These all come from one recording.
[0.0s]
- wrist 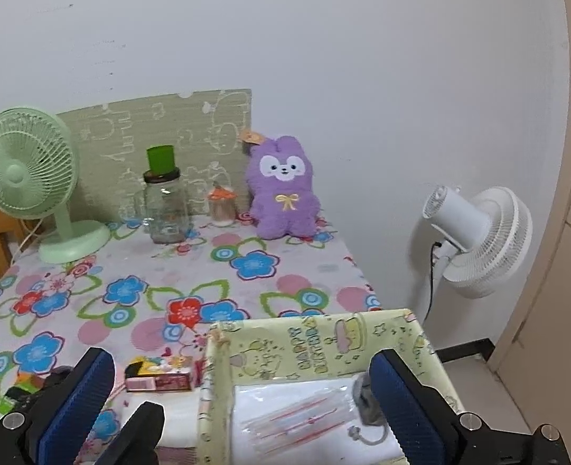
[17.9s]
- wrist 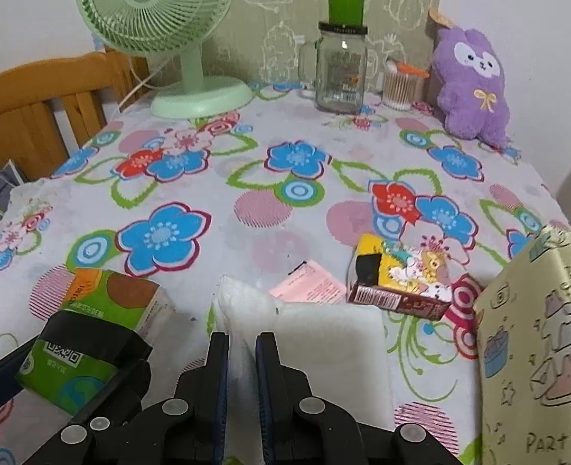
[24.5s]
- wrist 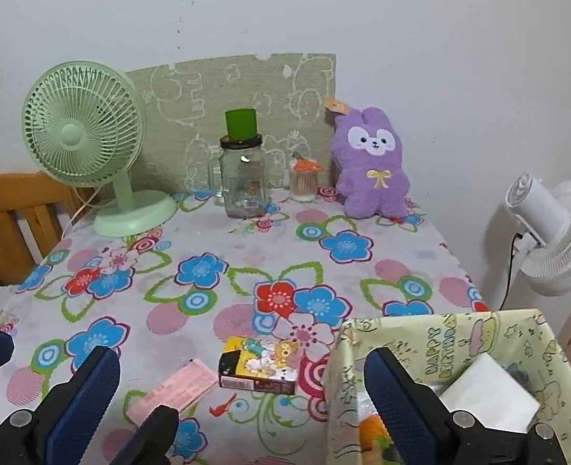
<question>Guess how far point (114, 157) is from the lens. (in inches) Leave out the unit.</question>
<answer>17.3</answer>
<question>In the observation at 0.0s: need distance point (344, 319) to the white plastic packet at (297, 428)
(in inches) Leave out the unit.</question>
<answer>4.5</answer>
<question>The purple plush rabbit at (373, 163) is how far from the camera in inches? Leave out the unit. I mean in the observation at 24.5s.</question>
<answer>21.6</answer>
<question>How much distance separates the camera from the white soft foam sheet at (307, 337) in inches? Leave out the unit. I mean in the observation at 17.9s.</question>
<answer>5.1</answer>
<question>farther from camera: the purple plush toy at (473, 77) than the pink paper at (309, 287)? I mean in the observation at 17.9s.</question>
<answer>yes</answer>
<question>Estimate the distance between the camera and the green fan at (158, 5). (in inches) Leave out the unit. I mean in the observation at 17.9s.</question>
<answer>11.9</answer>
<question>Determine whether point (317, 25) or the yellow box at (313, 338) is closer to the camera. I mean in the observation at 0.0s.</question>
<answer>yellow box at (313, 338)</answer>
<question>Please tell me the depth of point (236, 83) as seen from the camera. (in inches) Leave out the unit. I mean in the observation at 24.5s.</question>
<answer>23.2</answer>
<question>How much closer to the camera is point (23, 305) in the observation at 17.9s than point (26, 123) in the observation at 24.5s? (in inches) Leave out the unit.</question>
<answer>6.9</answer>
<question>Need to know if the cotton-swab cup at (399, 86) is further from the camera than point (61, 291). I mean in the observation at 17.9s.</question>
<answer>yes</answer>
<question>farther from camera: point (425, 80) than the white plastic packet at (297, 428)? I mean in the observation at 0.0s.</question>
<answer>yes</answer>
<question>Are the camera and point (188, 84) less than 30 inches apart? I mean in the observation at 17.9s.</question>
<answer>yes</answer>
